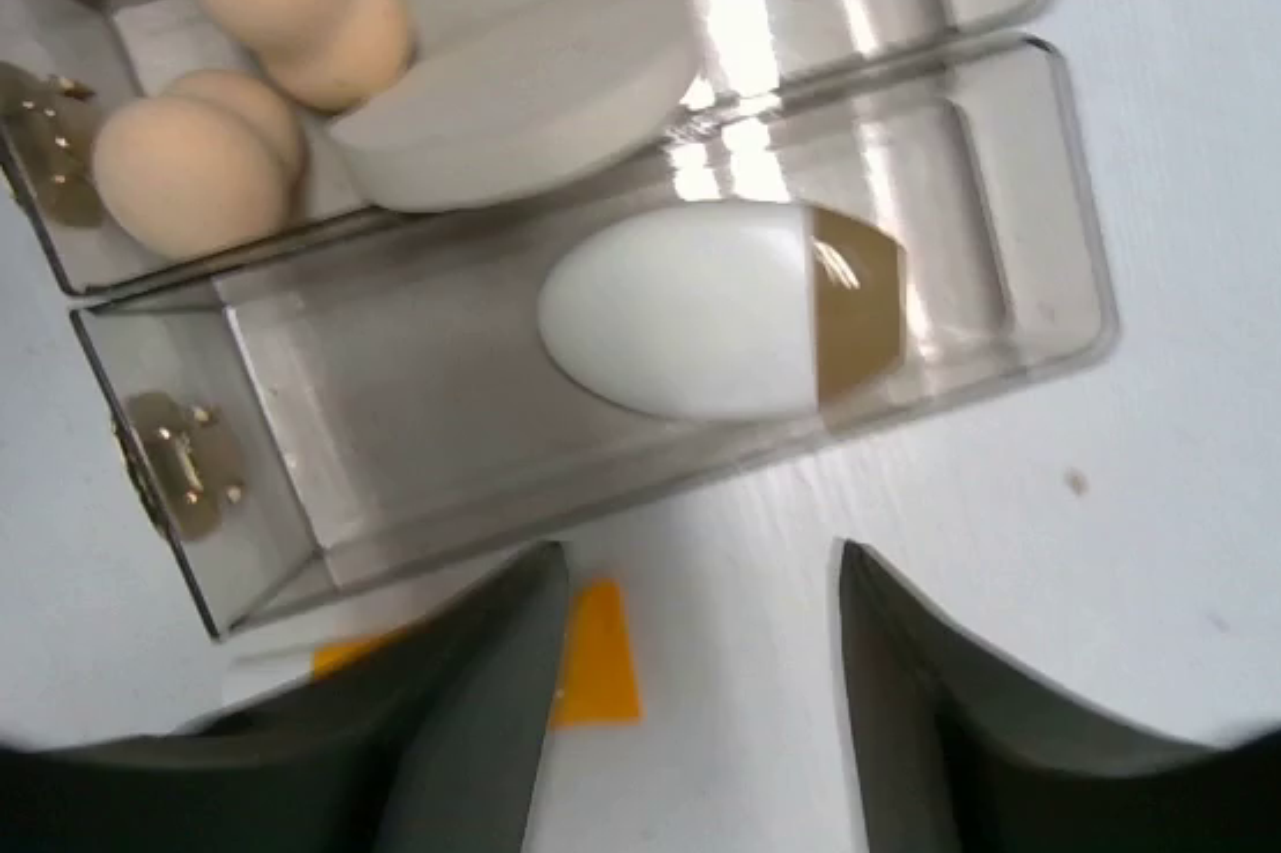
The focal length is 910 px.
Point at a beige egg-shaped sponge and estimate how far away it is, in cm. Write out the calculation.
Position in the image: (188, 176)
Edges: (102, 199), (268, 148)
Apparent size = √((268 − 102)² + (199 − 148)²) = 174 px
True size ≈ 3.7 cm
Depth = focal length × true size ÷ apparent size = 910 × 3.7 ÷ 174 = 19.4 cm
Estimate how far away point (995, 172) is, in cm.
27.0
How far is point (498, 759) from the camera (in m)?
0.104
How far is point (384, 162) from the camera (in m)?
0.184
